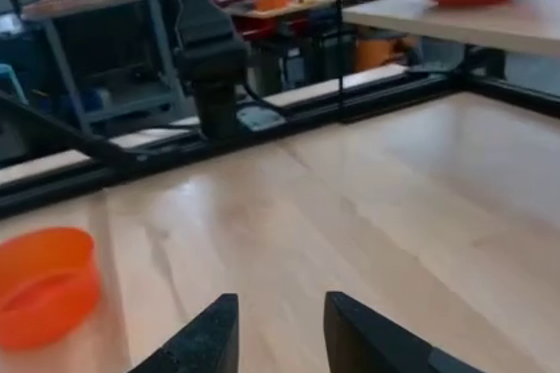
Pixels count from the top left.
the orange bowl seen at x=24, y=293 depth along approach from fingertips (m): 0.243
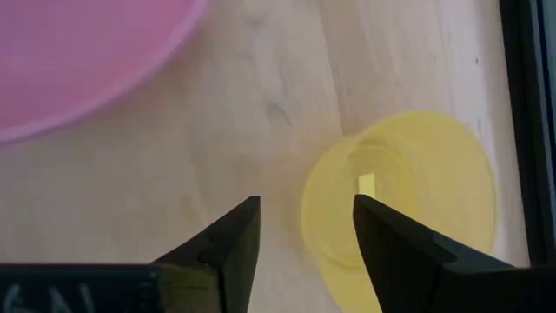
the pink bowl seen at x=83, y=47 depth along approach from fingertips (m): 0.034
